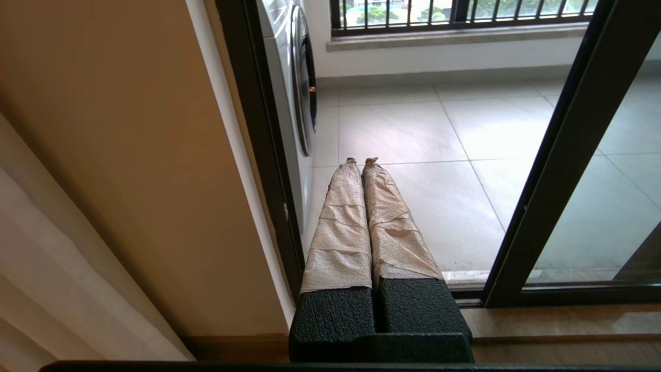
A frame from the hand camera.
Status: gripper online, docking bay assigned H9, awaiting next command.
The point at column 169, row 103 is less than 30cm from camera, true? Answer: no
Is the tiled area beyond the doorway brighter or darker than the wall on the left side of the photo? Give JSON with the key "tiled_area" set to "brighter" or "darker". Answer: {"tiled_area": "brighter"}
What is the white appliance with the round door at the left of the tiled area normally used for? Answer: Washing or drying clothes
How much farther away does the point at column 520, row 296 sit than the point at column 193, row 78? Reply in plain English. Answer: Something like 54.1cm.
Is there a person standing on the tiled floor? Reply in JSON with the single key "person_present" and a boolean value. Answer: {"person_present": false}
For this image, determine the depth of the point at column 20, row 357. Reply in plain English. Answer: About 54.3cm from the camera.
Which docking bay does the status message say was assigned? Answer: H9
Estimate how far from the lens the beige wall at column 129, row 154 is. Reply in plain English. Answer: The depth is 50.7cm.
